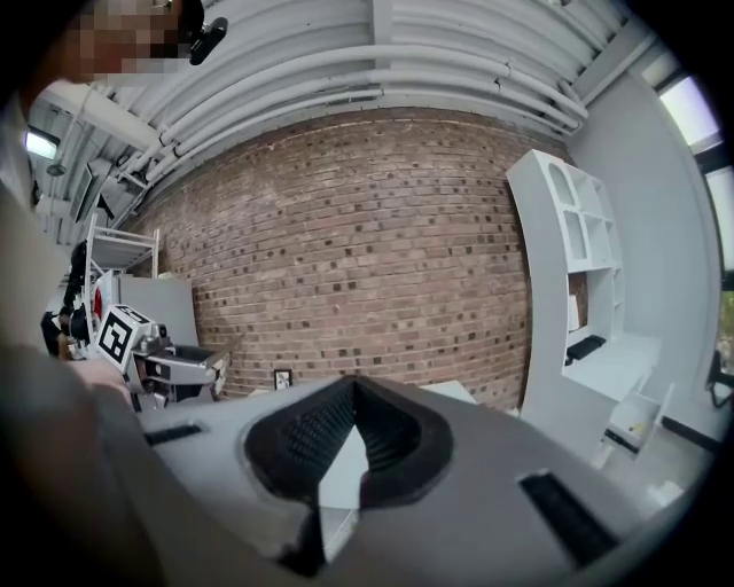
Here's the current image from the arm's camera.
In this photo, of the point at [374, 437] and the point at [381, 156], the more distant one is the point at [381, 156].
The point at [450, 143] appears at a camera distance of eighty-two centimetres.
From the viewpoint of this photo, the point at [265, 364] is ninety-three centimetres away.
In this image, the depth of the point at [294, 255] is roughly ninety centimetres.
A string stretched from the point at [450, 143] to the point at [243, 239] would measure one hundred forty-one centimetres.
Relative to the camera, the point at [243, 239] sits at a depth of ninety-one centimetres.
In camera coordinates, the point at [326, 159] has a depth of eighty-seven centimetres.
